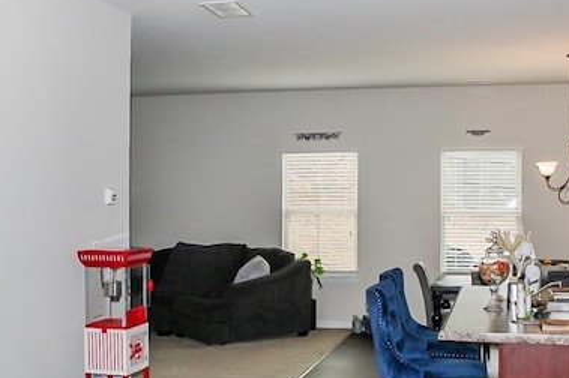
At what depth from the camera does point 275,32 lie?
19.9ft

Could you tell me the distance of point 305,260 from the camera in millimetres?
8614

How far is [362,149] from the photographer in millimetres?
8999

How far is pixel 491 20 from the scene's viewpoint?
5581 millimetres

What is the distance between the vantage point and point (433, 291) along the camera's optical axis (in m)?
6.25

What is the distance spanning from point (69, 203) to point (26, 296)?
0.66 metres

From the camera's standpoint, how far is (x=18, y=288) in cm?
430

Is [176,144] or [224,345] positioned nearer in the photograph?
[224,345]

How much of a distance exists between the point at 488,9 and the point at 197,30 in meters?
2.10

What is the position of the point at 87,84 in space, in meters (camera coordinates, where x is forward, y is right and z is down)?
(5.02, -1.19, -0.63)

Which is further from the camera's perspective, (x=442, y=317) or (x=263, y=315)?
(x=263, y=315)

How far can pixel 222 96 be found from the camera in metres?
9.43

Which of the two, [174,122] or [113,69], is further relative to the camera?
[174,122]

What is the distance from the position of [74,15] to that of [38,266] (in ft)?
4.94

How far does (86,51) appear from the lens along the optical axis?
502cm

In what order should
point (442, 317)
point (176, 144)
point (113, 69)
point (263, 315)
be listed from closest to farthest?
point (113, 69) → point (442, 317) → point (263, 315) → point (176, 144)

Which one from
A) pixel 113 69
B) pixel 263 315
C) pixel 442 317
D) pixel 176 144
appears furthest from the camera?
pixel 176 144

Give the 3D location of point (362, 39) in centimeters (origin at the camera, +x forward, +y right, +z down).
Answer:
(629, 61, -115)

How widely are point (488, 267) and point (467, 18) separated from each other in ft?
6.58

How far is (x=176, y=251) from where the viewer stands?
8.93 metres

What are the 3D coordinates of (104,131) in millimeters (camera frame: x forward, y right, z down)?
(5223, -1142, -365)

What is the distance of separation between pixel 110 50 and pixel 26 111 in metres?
1.07

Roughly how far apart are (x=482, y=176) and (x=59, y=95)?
5.29m
